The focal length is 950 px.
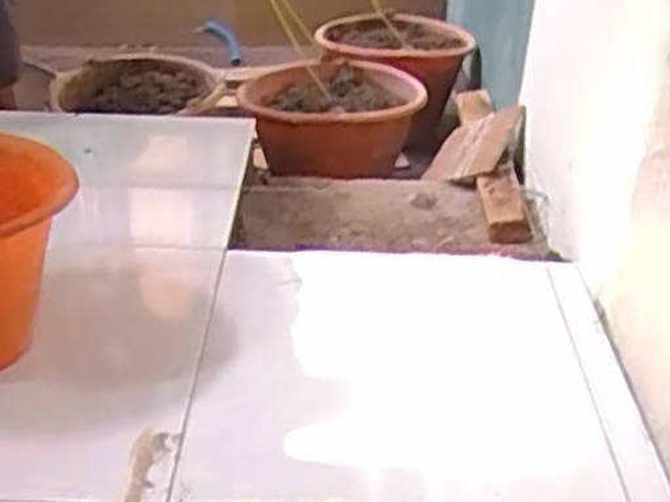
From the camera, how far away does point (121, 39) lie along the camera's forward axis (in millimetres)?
2683

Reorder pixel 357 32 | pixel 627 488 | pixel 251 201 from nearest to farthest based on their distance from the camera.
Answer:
1. pixel 627 488
2. pixel 251 201
3. pixel 357 32

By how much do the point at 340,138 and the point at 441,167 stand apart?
16.9 centimetres

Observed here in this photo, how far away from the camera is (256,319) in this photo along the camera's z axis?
0.94 m

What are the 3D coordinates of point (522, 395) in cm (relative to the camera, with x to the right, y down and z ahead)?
(16.6, 12.8, 84.1)

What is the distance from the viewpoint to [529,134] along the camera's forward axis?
132.5 cm

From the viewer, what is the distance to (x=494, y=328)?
0.94 metres

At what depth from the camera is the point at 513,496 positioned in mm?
739

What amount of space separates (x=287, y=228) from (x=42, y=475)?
1.858 ft

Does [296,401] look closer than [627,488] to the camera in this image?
No

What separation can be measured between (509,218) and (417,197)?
0.464ft

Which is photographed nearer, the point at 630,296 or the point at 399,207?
the point at 630,296

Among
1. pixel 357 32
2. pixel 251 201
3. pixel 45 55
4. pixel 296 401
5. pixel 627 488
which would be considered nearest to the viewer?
pixel 627 488

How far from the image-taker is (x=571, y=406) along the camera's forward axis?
827 millimetres

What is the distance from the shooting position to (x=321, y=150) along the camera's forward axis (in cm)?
152.4

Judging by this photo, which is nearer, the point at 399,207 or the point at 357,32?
the point at 399,207

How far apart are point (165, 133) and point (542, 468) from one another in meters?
0.92

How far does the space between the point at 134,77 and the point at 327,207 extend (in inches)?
21.64

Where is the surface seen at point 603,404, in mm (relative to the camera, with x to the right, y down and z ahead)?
(236, 135, 835)

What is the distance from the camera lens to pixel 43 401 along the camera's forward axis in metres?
0.83

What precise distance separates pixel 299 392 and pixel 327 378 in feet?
0.11

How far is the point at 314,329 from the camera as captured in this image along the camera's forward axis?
928 mm

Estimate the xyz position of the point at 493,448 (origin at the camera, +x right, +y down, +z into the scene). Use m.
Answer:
(0.130, 0.162, 0.777)
